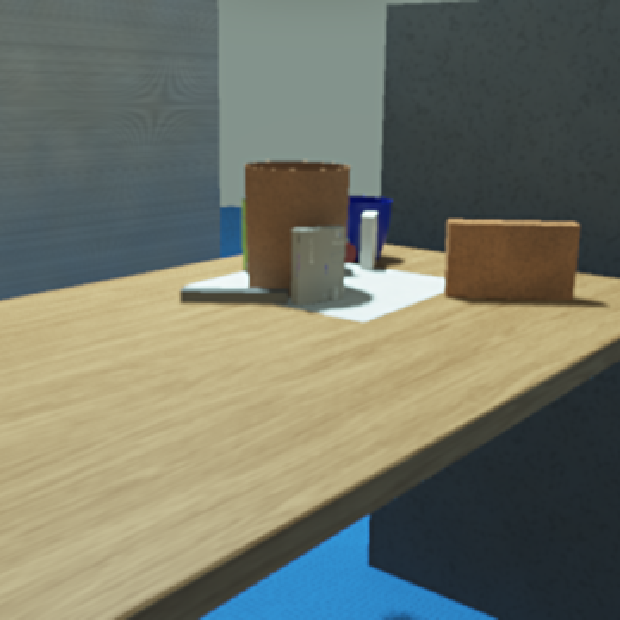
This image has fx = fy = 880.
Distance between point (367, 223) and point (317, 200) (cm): 20.3 centimeters
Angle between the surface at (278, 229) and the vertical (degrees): 2°
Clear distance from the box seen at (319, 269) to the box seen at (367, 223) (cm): 18.3 centimeters
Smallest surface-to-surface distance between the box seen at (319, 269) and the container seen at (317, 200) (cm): 1.1 centimeters
